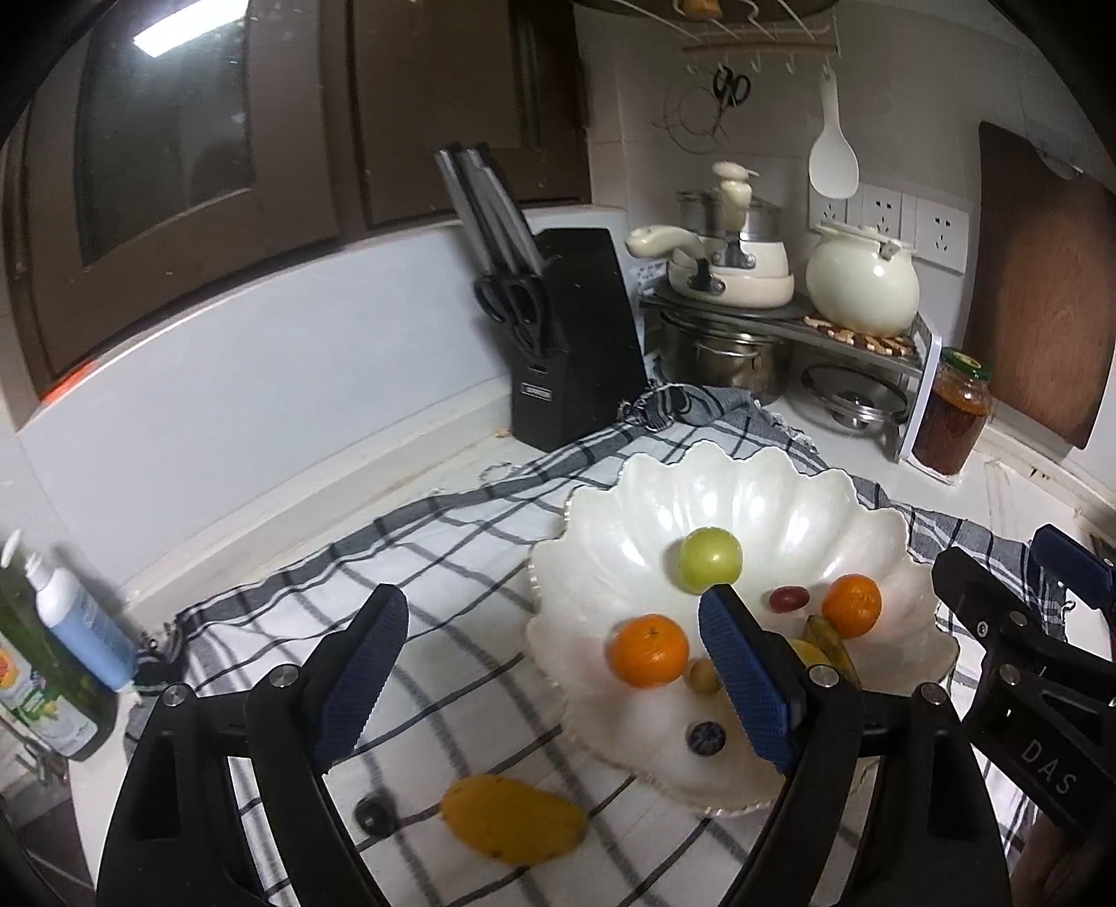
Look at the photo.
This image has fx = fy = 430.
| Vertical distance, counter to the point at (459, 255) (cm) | 21.4 |
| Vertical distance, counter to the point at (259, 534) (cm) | 3.0 |
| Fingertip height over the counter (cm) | 16.0 |
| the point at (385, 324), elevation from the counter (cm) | 16.4 |
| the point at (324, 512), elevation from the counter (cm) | 1.5 |
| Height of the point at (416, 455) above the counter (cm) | 2.0 |
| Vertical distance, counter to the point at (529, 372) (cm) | 8.4 |
